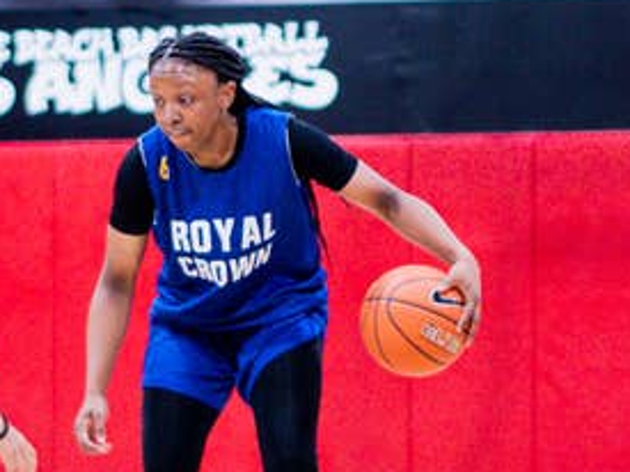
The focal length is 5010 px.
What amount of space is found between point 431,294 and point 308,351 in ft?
4.53

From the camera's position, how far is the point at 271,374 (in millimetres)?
12282

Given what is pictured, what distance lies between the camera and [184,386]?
12431mm

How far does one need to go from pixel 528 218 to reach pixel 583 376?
86cm

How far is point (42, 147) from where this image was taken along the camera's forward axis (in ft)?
87.5

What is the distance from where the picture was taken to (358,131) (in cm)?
2770

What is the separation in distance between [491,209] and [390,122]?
2155mm

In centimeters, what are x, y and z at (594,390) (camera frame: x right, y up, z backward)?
(141, -78, -2539)

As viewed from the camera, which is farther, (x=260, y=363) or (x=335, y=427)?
(x=335, y=427)

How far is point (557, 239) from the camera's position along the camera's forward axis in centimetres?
2550

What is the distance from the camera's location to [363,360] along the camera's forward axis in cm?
2588

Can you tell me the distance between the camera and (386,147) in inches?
1009

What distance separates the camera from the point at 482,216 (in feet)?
84.0

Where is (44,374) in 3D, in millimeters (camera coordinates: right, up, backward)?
(-1443, -740, -26721)

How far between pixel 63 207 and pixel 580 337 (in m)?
2.98

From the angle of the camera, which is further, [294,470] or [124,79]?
[124,79]

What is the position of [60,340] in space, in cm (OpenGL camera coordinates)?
(-135, -55, -2665)

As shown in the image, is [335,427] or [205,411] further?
[335,427]

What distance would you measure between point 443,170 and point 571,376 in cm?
125

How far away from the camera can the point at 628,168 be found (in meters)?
25.4

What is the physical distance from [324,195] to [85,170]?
1.40m
